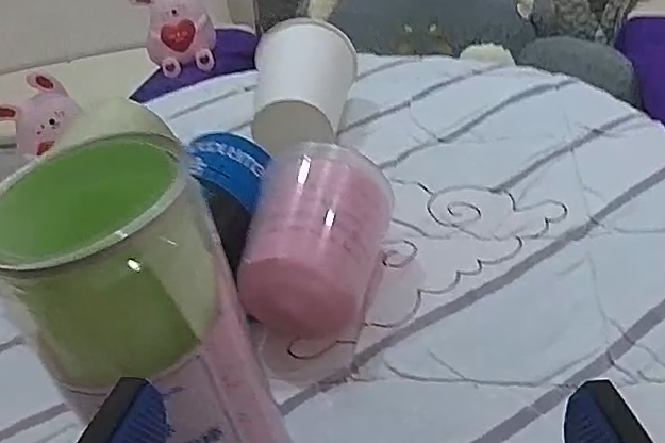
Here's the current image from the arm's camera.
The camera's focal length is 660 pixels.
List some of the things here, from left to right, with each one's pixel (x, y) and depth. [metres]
1. white paper cup: [306, 67]; 0.410 m
2. pink plastic cup: [320, 222]; 0.275 m

